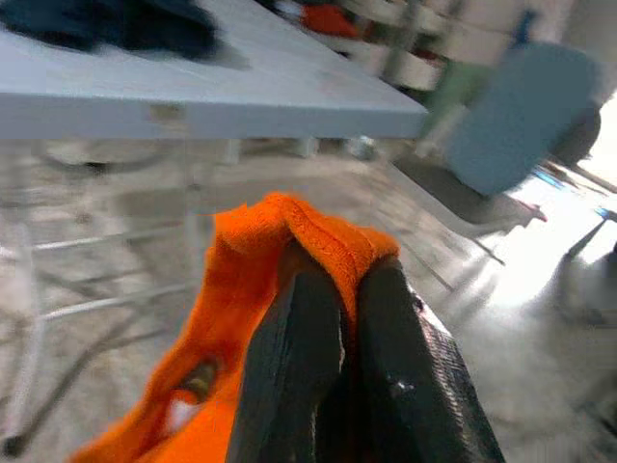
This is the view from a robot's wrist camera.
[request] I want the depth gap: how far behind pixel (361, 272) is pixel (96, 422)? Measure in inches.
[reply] About 29.0 inches.
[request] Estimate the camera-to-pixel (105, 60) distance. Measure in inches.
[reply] About 15.7 inches.
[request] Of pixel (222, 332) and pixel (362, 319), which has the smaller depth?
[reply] Pixel (362, 319).
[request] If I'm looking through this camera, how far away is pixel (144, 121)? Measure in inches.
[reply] About 13.9 inches.
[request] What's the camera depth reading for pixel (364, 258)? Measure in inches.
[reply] About 3.1 inches.
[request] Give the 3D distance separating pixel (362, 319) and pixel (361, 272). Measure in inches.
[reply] About 0.5 inches.
